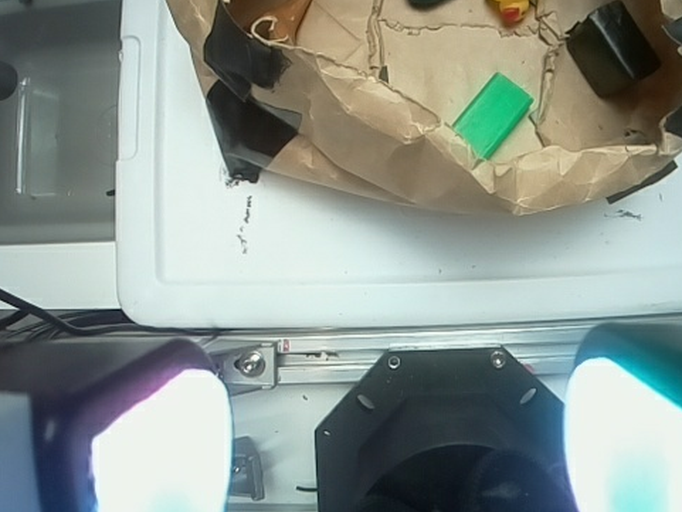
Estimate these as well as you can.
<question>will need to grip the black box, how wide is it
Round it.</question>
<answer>I'd estimate 4 centimeters.</answer>
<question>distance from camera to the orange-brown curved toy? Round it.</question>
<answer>That's 30 centimeters.</answer>
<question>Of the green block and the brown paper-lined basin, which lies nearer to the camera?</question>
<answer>The brown paper-lined basin is closest.</answer>
